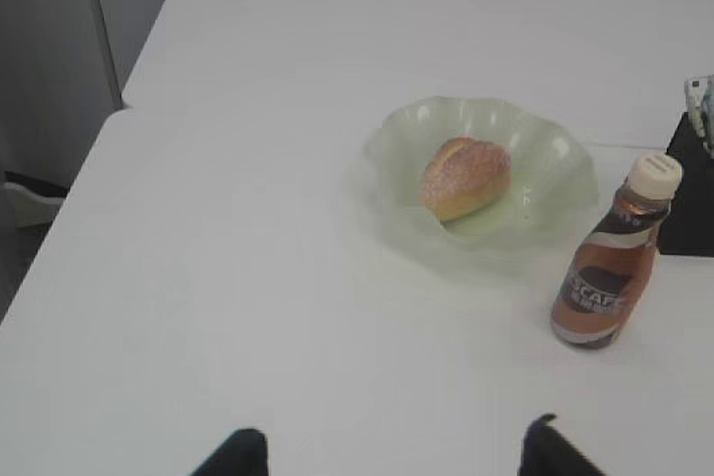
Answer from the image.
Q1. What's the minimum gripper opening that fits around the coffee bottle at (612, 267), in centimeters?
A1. approximately 4.8 centimeters

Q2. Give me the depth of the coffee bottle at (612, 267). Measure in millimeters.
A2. approximately 480 millimeters

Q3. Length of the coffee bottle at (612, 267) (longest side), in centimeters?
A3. approximately 16.4 centimeters

